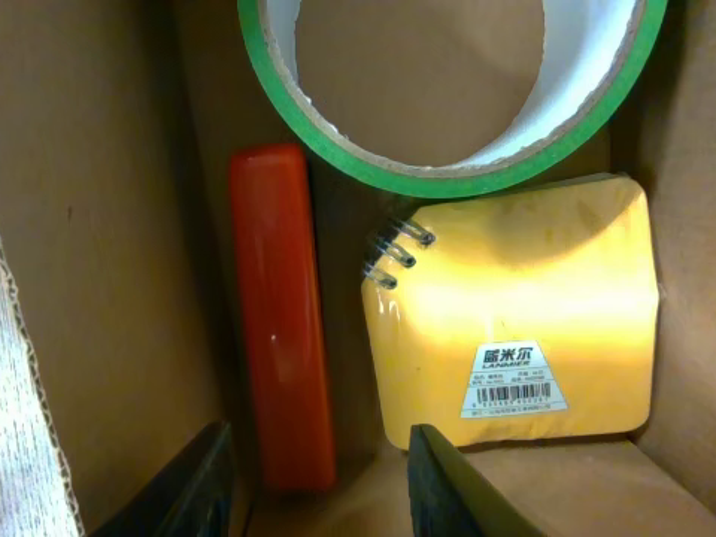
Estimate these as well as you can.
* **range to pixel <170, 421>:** 0.10 m
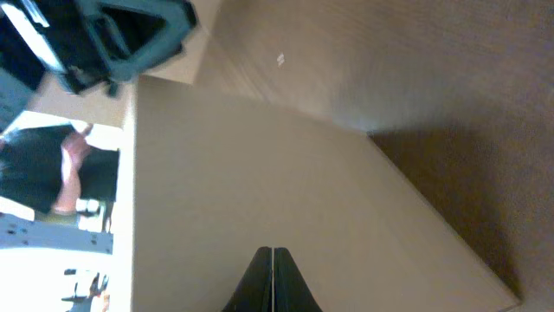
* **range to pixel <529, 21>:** 0.20 m
